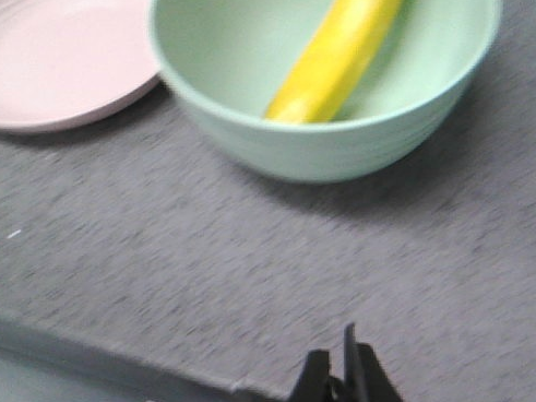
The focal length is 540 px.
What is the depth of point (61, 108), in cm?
39.5
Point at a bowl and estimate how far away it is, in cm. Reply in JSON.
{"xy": [227, 48], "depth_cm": 37.3}
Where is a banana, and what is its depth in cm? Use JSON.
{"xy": [341, 50], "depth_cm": 34.0}
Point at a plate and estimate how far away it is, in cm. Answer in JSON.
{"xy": [69, 58], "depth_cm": 42.5}
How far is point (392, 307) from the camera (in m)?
0.313
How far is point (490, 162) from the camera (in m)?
0.367
